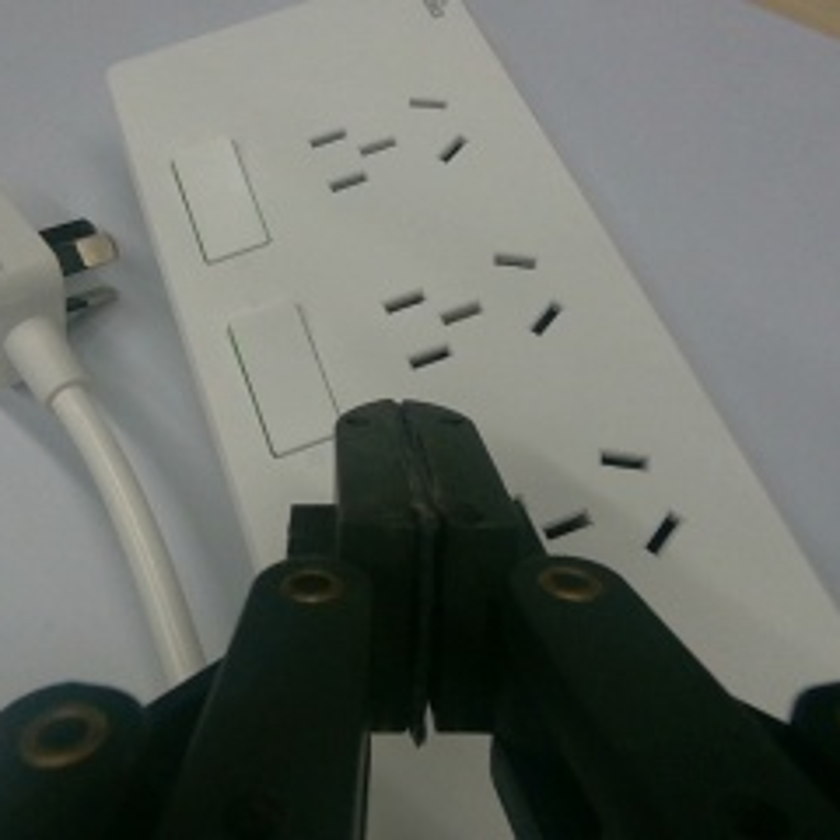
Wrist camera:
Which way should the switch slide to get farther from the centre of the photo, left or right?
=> left
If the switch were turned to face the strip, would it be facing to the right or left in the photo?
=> right
